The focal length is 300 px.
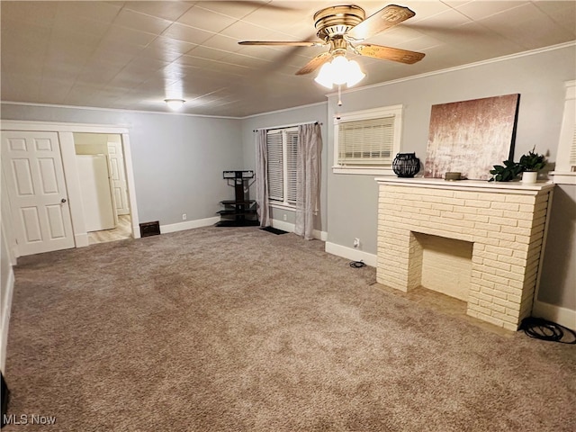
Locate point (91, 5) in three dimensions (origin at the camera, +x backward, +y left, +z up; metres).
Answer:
(-1.70, 1.13, 1.21)

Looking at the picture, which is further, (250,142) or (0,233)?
(250,142)

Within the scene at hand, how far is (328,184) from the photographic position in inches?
187

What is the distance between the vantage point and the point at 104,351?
2.44 m

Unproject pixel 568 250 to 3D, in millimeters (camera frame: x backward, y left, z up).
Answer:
(-2615, -2479, -306)

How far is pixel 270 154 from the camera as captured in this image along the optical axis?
6.35 metres

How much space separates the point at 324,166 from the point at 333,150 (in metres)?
0.66

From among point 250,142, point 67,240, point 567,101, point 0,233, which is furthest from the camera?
point 250,142

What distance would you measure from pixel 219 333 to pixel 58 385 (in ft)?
3.81

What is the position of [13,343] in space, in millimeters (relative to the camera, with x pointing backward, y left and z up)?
(-2561, 2373, -1103)

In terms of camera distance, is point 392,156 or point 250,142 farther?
point 250,142

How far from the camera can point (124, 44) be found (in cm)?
229

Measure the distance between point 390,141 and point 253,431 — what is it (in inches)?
134

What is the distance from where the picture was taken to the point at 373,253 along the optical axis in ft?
13.6

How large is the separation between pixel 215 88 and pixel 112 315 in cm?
292

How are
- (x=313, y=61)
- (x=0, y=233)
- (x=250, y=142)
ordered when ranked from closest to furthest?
(x=313, y=61)
(x=0, y=233)
(x=250, y=142)

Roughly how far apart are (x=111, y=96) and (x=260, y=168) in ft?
9.90

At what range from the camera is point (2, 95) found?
4020 mm

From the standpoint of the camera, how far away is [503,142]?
2.82 m

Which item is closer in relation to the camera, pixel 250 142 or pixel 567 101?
pixel 567 101

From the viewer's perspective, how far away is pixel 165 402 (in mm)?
1917

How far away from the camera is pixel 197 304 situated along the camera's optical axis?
3.21 m

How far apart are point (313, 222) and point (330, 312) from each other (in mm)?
2716
